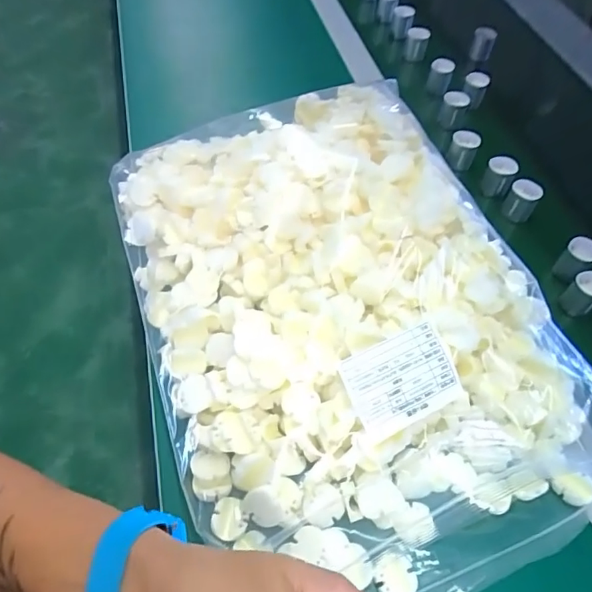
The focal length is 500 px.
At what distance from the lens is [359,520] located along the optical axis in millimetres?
340

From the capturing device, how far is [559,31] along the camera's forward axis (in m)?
1.44

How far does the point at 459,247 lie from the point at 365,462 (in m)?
0.19

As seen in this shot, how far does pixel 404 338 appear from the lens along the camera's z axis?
35.5 centimetres

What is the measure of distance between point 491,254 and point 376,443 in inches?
7.15

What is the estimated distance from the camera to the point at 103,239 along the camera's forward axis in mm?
1592

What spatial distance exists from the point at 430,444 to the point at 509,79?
154.4 centimetres

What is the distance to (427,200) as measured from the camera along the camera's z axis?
0.42 m

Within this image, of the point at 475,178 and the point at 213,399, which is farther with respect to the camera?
the point at 475,178

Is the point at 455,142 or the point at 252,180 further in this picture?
the point at 455,142

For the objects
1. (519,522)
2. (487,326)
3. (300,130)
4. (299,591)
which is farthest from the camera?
(300,130)

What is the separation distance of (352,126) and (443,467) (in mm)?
304

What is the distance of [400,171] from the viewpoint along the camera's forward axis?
427 mm

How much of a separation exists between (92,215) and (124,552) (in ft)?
5.18

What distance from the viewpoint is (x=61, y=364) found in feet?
4.28

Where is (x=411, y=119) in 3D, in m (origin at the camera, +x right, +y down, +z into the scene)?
(0.115, -0.176, 0.504)

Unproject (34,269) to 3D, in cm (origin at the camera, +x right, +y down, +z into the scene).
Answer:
(-79.7, -8.0, 154.0)

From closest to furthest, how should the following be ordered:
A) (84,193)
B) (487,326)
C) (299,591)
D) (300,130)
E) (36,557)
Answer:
(299,591) < (36,557) < (487,326) < (300,130) < (84,193)

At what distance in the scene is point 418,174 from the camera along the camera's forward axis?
42.8cm

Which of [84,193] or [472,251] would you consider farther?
[84,193]

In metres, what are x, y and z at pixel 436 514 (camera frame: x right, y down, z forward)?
(0.098, 0.152, 0.351)

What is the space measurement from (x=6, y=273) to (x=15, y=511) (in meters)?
1.46

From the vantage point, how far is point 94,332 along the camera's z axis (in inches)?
54.02
